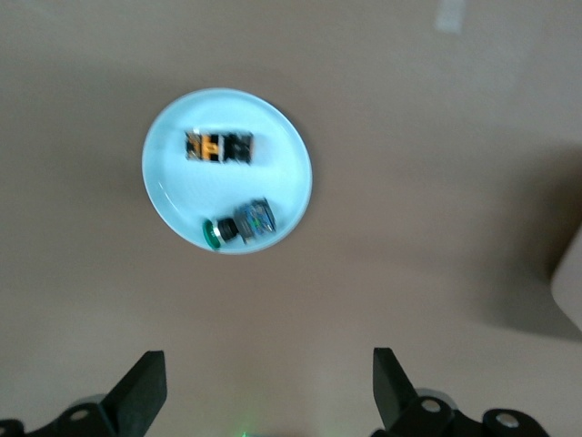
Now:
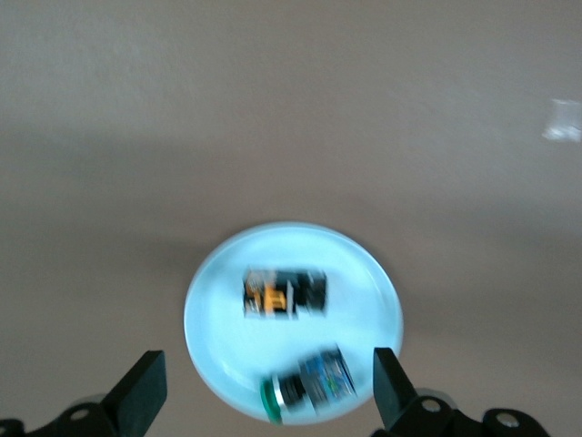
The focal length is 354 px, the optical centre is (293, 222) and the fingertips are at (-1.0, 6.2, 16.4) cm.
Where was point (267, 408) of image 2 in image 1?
[207, 237]
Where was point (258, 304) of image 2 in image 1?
[198, 150]
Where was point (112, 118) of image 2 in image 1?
out of view
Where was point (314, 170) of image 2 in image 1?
[245, 46]
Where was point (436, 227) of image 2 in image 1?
[343, 102]
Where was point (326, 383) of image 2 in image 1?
[253, 224]
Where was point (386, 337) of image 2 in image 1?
[300, 192]
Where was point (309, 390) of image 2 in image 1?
[240, 229]
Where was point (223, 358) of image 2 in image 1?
[174, 201]
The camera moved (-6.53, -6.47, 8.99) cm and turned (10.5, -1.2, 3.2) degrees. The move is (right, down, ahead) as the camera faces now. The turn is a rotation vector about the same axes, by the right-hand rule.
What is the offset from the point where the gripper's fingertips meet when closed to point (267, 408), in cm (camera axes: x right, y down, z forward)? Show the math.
In image 1: (207, 237)
Lens distortion: small
Without the rotation = (207, 237) rotated by (-10.5, 1.2, -3.2) degrees = (216, 308)
Shift in y = 308 - 408 = -100 px
Pixels from centre = 308 - 222 = 86 px
Depth = (focal length * move down - pixels from centre * move ahead) / shift = (354 * (-6.47) - 86 * 8.99) / (-100) = (-2290.38 - 773.14) / (-100) = -3063.52 / (-100) = 30.6 cm
Right of the camera = (x - centre x) * depth / focal length = (267 - 293) * 30.6 / 354 = -2.2 cm
Down from the camera = (y - centre y) * depth / focal length = (408 - 222) * 30.6 / 354 = 16.1 cm
Offset = (right, down, depth) - fingertips = (-2.2, 16.1, 30.6) - (-1.0, 6.2, 16.4) = (-1.2, 9.9, 14.2) cm
Would the fingertips close on that exact spot? no
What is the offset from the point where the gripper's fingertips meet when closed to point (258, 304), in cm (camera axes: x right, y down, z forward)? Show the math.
In image 1: (198, 150)
Lens distortion: small
Without the rotation = (198, 150) rotated by (-10.5, 1.2, -3.2) degrees = (206, 221)
Shift in y = 221 - 304 = -83 px
Pixels from centre = 221 - 222 = -1 px
Depth = (focal length * move down - pixels from centre * move ahead) / shift = (354 * (-6.47) - (-1) * 8.99) / (-83) = (-2290.38 - (-8.99)) / (-83) = -2281.39 / (-83) = 27.5 cm
Right of the camera = (x - centre x) * depth / focal length = (258 - 293) * 27.5 / 354 = -2.7 cm
Down from the camera = (y - centre y) * depth / focal length = (304 - 222) * 27.5 / 354 = 6.4 cm
Offset = (right, down, depth) - fingertips = (-2.7, 6.4, 27.5) - (-1.0, 6.2, 16.4) = (-1.7, 0.2, 11.1) cm
Would the fingertips close on that exact spot? no
